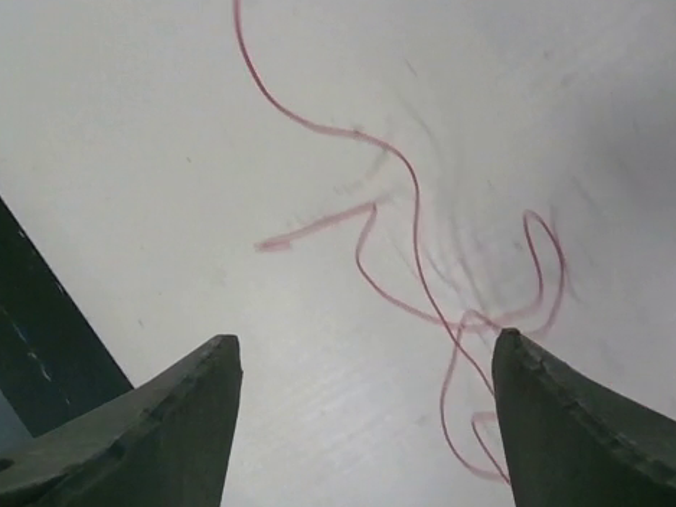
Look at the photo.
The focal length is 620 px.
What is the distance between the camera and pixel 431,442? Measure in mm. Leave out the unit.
300
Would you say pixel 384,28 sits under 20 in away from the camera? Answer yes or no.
Yes
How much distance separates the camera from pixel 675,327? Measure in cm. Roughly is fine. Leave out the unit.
23
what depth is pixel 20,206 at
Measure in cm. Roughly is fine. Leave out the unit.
41
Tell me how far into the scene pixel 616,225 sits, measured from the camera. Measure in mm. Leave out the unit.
232
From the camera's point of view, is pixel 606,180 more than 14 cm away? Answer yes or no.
Yes
